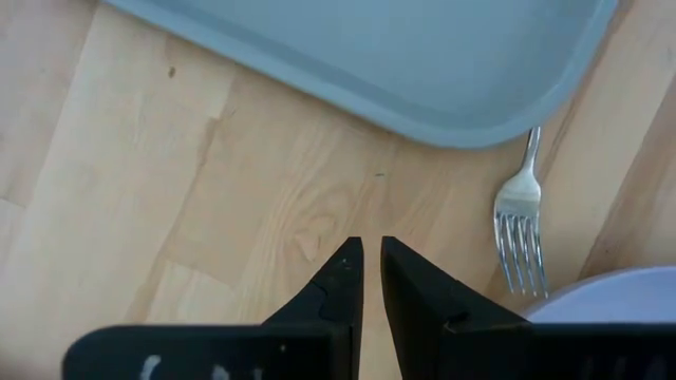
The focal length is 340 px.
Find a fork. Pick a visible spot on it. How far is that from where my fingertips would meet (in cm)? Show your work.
Where the fingertips would meet: at (372, 253), depth: about 11.0 cm
Fork: at (518, 200), depth: about 19.9 cm
Ahead = object depth - fingertip depth = 19.9 - 11.0 = 8.9 cm
Right of the fingertips: about 9.4 cm
Down from the fingertips: about -1.5 cm
Straight-line distance = sqrt(ahead^2 + right^2 + down^2) = sqrt(8.9^2 + 9.4^2 + (-1.5)^2) = 13.0 cm
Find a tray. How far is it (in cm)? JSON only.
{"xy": [456, 70], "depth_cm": 19.5}
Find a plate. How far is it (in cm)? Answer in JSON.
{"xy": [627, 296], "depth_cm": 17.6}
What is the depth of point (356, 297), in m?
0.068
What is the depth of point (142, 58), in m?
0.196
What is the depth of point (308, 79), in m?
0.187
